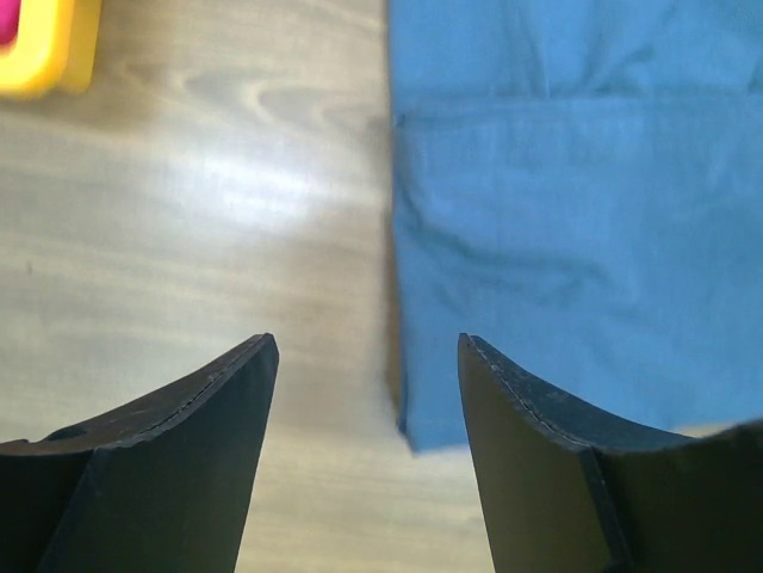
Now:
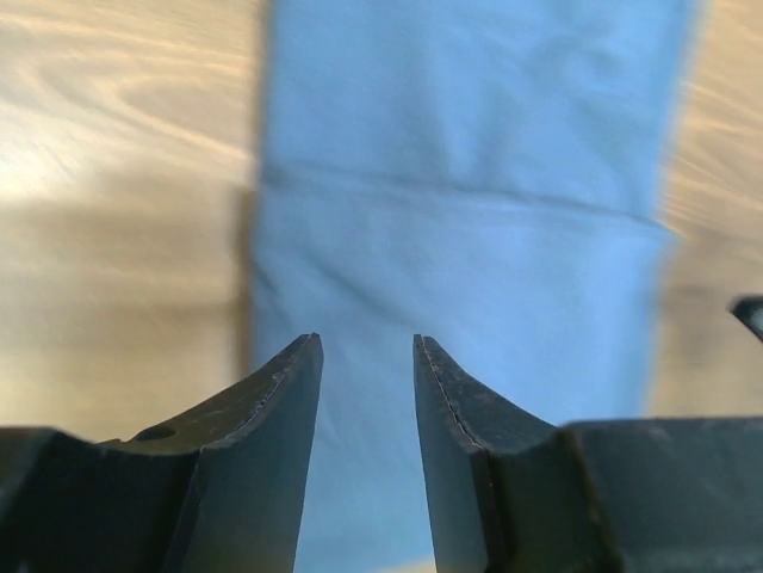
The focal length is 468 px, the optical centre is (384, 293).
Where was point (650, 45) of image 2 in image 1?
out of view
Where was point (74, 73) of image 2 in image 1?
[341, 106]
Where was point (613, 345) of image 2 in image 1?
out of view
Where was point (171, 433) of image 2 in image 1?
on the gripper
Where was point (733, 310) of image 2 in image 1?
out of view
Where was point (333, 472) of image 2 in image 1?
hidden
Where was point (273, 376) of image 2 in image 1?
on the gripper
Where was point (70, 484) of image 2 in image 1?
on the gripper
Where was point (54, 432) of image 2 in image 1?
on the gripper
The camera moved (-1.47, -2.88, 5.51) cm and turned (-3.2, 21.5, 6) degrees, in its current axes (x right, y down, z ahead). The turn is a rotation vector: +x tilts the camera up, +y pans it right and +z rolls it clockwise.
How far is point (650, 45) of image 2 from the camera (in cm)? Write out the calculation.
Same point in image 1: out of view, so can't triangulate
Depth ≈ 29.8 cm
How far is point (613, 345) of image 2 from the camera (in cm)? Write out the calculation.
Same point in image 1: out of view, so can't triangulate
Depth ≈ 32.4 cm
